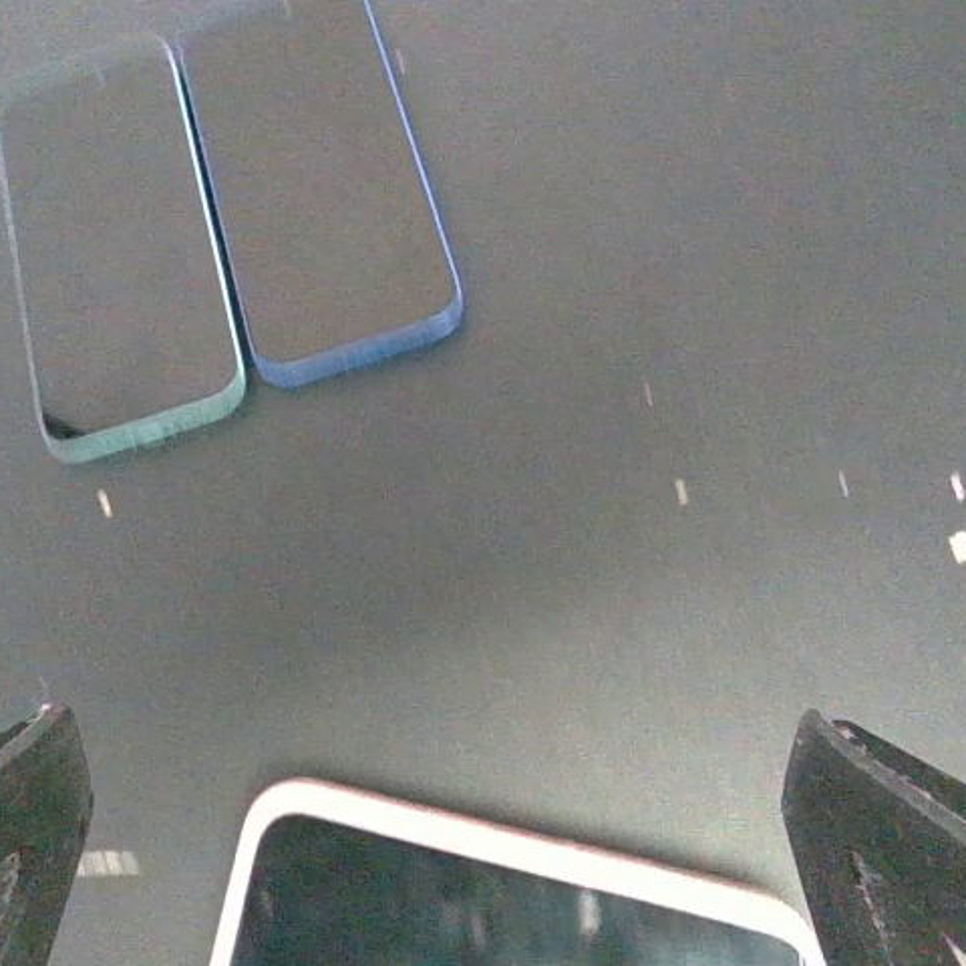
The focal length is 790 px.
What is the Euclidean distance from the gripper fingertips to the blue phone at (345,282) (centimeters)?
approximately 19.7 cm

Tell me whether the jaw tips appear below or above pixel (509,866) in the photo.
above

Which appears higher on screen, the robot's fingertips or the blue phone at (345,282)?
the blue phone at (345,282)

